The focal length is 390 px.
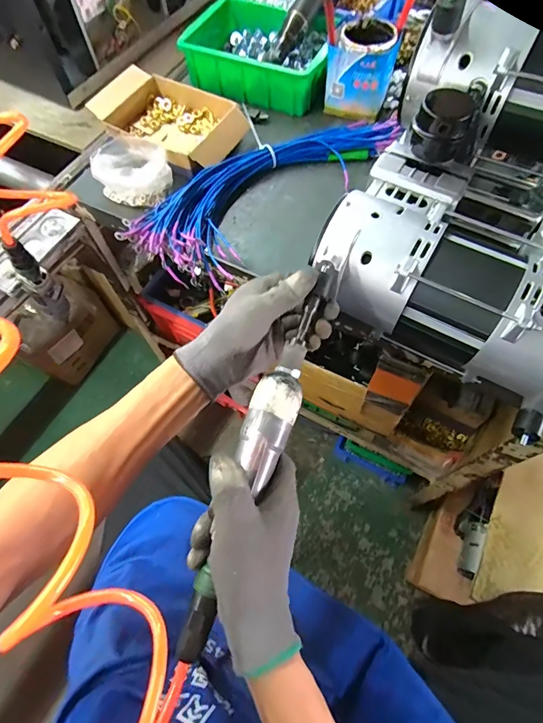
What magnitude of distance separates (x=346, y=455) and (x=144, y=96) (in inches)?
37.08

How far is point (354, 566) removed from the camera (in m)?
1.04

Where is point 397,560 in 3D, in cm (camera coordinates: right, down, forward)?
(33.5, 53.0, 104.4)

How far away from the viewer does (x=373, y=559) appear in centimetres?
104.3

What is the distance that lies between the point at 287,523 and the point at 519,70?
479 mm

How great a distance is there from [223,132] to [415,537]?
1060 mm

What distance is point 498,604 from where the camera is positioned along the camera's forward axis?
0.65 m

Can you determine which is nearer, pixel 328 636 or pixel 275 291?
pixel 275 291

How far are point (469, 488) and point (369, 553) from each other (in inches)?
12.74

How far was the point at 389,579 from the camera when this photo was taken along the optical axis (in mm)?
1022

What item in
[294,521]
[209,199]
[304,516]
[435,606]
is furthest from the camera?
[304,516]

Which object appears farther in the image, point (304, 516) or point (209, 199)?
point (304, 516)

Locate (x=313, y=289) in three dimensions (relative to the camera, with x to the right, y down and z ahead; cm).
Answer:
(3.8, -6.6, 36.1)

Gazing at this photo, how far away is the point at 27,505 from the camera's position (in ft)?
1.08

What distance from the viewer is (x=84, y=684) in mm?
439

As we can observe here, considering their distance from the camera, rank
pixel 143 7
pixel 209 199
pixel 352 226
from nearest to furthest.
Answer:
pixel 352 226 → pixel 209 199 → pixel 143 7

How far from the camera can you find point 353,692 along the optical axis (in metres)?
0.36

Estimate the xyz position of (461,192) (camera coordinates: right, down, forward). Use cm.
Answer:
(20.3, -18.2, 42.1)

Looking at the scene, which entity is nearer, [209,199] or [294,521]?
[294,521]

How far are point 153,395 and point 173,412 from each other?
0.079 ft

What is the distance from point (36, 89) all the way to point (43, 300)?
55.5 cm

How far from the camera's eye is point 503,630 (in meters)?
0.49

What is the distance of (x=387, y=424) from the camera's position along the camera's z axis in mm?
699
